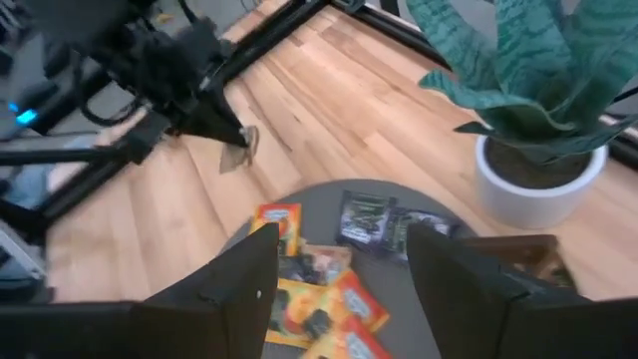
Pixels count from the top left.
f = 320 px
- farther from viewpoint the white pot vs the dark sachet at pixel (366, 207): The dark sachet
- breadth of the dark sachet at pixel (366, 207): 5.6 cm
